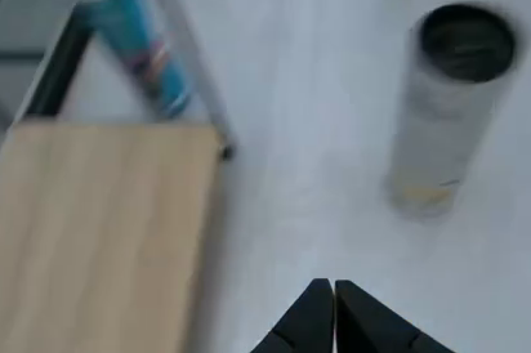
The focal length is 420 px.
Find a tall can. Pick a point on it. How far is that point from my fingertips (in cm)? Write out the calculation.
Where the fingertips would meet: at (331, 298), depth: about 11.0 cm
Tall can: at (462, 39), depth: about 21.1 cm
Ahead = object depth - fingertip depth = 21.1 - 11.0 = 10.1 cm
Right of the fingertips: about 7.6 cm
Down from the fingertips: about -11.4 cm
Total distance = sqrt(ahead^2 + right^2 + down^2) = sqrt(10.1^2 + 7.6^2 + (-11.4)^2) = 17.0 cm
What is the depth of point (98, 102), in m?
0.436
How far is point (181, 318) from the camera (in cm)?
28.4
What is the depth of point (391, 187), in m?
0.342
